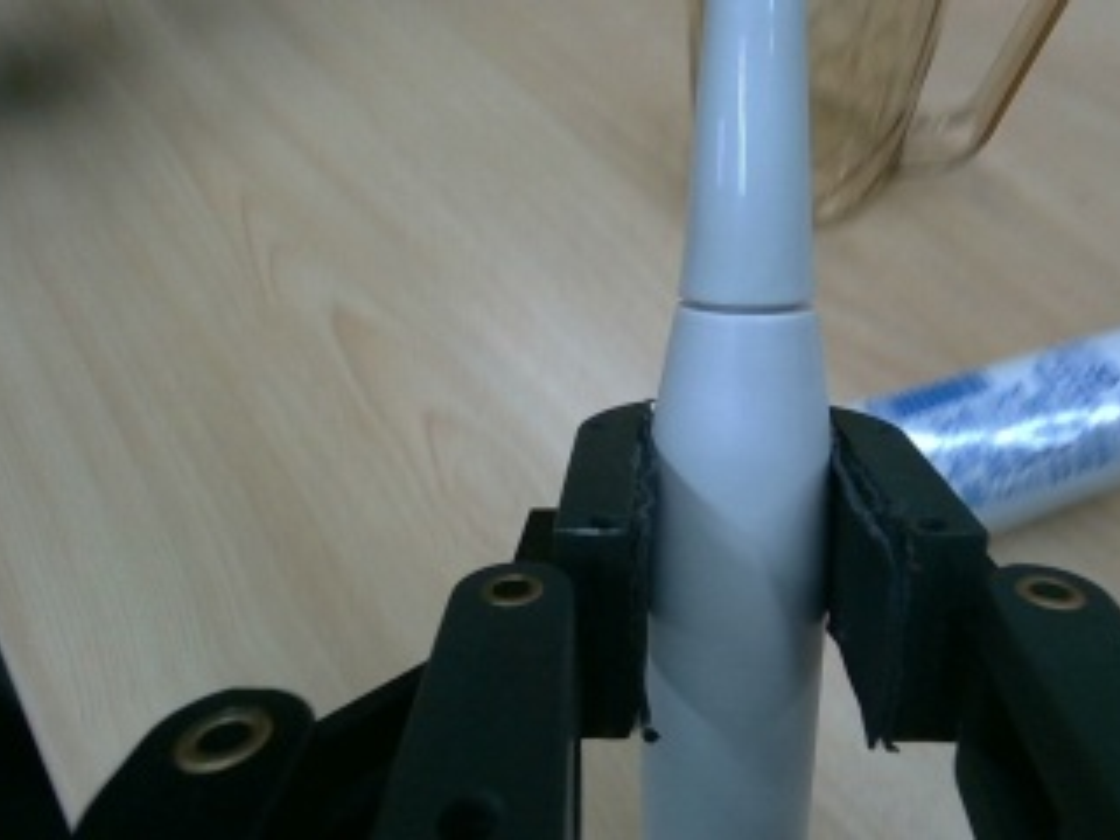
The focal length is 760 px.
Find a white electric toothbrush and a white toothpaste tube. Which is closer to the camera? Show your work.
White electric toothbrush: at (743, 393), depth ≈ 8.7 cm
White toothpaste tube: at (1058, 425), depth ≈ 18.5 cm
Comparison: 8.7 < 18.5
Closer: white electric toothbrush
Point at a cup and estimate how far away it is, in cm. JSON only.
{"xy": [852, 162], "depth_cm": 24.5}
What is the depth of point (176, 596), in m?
0.215
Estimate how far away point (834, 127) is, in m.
0.232
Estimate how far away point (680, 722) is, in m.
0.096
